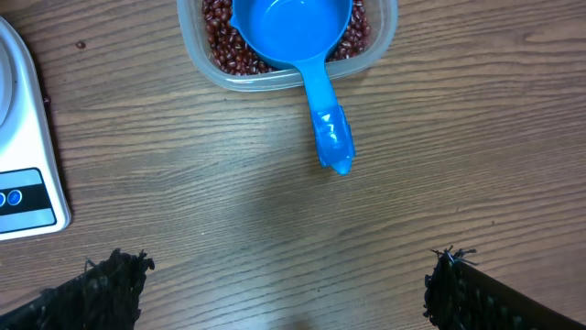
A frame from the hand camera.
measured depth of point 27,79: 0.25 m
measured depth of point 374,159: 0.30 m
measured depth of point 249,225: 0.30 m
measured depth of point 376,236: 0.31 m
